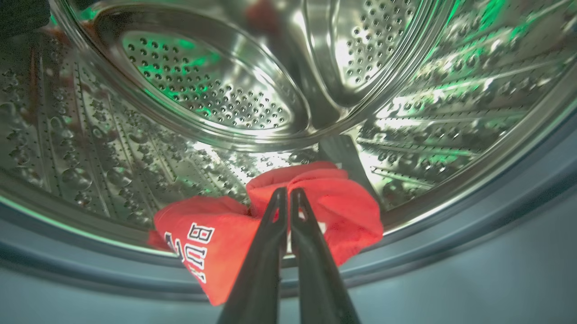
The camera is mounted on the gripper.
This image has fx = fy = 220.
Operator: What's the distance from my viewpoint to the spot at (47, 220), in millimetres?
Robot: It's about 138 millimetres away.
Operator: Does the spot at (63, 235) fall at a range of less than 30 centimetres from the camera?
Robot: yep
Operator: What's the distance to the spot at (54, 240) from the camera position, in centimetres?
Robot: Maybe 13.6 centimetres.
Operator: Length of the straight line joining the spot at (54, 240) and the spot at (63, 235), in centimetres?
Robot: 0.6 centimetres
